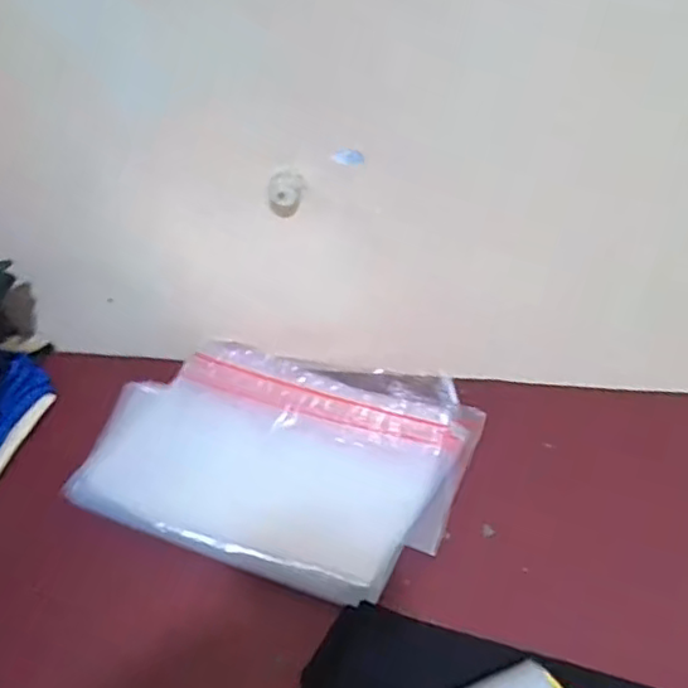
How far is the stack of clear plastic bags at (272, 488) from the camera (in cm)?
71.1
